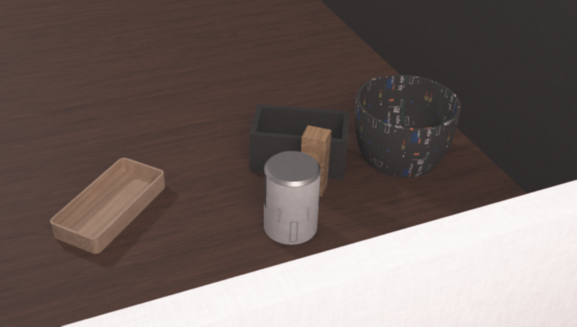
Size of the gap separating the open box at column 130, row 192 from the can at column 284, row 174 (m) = 0.168
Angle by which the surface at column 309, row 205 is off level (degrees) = 90
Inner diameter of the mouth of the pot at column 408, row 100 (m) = 0.149
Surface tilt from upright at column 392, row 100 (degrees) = 6
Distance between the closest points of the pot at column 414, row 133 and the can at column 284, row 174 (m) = 0.137
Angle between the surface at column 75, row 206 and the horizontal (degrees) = 90
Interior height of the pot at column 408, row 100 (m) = 0.097
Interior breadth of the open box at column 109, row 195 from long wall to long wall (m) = 0.072
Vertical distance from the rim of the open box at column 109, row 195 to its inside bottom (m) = 0.023
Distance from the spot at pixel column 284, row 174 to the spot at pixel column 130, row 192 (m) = 0.263
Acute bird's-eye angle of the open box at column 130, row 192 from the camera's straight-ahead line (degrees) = 24
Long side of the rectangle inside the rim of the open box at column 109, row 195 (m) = 0.158
